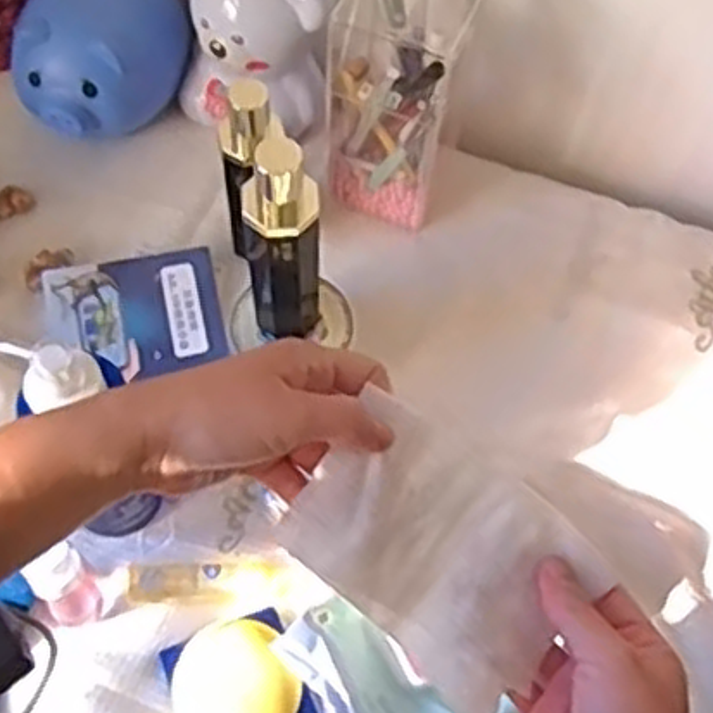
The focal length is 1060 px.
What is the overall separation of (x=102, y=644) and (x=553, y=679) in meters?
0.321

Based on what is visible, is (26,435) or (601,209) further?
(601,209)

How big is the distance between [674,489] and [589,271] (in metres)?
0.188

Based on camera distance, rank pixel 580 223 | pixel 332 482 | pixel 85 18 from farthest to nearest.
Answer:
pixel 580 223 → pixel 85 18 → pixel 332 482

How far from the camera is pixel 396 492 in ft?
1.602

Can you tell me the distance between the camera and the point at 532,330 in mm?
830

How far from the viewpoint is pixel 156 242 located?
33.35 inches

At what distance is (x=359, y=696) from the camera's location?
66.2 cm

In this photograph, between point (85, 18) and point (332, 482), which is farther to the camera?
point (85, 18)

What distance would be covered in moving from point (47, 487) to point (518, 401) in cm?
44.8

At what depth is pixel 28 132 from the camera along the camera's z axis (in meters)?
0.888

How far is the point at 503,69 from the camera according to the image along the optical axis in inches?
32.99

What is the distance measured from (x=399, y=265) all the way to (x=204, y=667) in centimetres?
34.4

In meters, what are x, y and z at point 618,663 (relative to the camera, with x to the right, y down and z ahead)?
(0.107, 0.125, 0.454)

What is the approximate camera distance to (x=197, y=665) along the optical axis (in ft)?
2.239

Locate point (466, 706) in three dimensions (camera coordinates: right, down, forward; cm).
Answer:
(4.8, 15.2, 48.0)

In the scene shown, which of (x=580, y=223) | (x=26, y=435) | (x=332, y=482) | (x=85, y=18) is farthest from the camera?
(x=580, y=223)

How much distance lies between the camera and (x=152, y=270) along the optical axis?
806 millimetres

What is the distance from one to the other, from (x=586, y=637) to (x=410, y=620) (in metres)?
0.076

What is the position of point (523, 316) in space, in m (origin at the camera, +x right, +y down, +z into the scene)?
(0.130, -0.032, 0.836)

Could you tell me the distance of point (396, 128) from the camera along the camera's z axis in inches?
31.55

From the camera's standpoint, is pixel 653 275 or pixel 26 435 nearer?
pixel 26 435

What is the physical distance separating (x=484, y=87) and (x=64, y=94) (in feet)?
1.092
